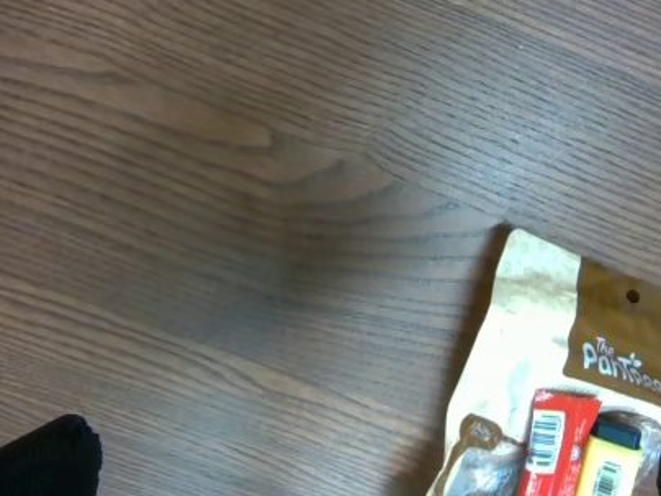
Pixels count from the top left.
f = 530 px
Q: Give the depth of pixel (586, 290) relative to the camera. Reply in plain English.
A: I'd say 0.262 metres.
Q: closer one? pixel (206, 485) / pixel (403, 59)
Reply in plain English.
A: It's pixel (403, 59).
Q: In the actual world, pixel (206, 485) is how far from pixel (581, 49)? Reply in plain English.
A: About 0.318 metres apart.
